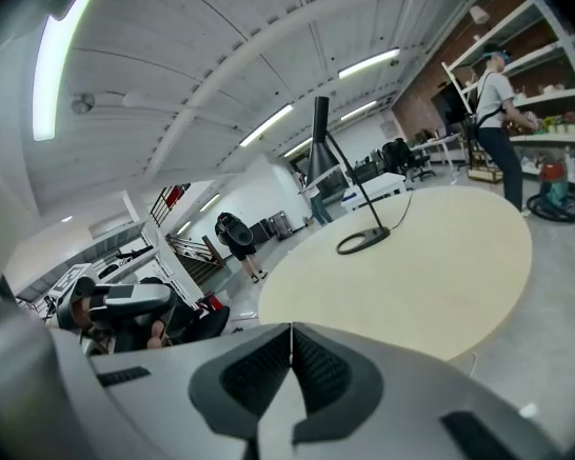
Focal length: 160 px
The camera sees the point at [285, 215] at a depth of 194 inches.
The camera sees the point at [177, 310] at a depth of 50 inches.
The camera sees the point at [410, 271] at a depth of 11 inches.
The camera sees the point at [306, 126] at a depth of 175 inches.
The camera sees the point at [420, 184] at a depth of 109 inches.
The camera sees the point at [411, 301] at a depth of 8 inches.
